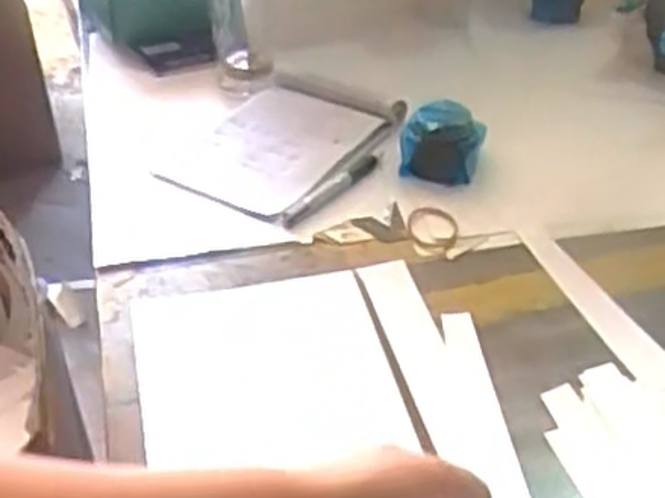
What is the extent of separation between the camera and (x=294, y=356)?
0.775 metres

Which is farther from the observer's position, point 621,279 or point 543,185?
point 543,185

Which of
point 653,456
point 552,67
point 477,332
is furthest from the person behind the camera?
point 552,67

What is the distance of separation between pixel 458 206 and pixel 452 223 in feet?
0.075

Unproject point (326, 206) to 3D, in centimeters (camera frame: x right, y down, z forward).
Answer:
(-0.5, -3.7, 83.8)

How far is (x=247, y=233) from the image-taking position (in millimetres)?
823

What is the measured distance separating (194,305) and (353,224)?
147mm

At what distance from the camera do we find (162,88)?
1.118 m

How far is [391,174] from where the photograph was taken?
0.865 meters

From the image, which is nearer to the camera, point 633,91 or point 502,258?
point 502,258

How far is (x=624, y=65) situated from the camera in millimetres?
1065

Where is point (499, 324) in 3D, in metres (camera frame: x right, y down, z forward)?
(0.122, 0.055, 0.699)

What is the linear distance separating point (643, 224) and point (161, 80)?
1.897 feet

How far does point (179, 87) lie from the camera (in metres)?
1.115

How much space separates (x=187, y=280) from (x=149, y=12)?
1.710ft

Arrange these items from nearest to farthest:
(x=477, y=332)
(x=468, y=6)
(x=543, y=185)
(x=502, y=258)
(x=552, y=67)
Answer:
(x=477, y=332), (x=502, y=258), (x=543, y=185), (x=552, y=67), (x=468, y=6)

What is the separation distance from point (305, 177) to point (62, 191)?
1.986 metres

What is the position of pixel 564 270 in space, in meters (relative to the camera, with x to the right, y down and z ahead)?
(0.181, 0.017, 0.745)

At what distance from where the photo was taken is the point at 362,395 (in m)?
0.780

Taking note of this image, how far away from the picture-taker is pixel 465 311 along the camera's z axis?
2.323ft

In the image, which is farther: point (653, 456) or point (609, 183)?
point (609, 183)

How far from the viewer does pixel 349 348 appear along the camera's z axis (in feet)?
2.517

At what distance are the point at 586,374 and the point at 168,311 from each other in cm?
32.3
